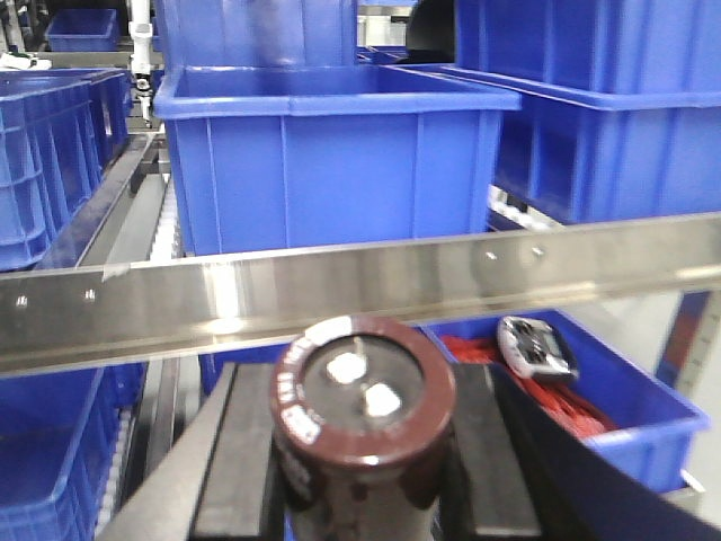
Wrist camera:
(1) Is the steel shelf rail at pixel (339, 287) further away from the camera than the dark brown cylindrical capacitor at pixel (363, 389)?
A) Yes
B) No
Solution: A)
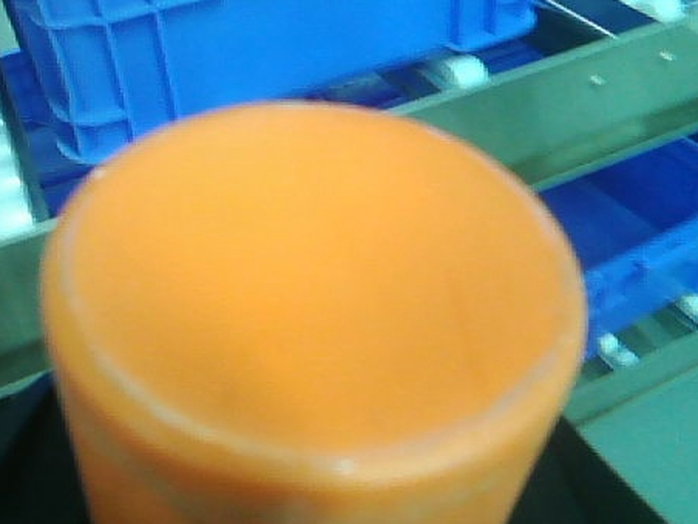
(2) Is the spot at (135, 370) further away from the camera than the spot at (479, 116)?
A) No
B) Yes
Solution: A)
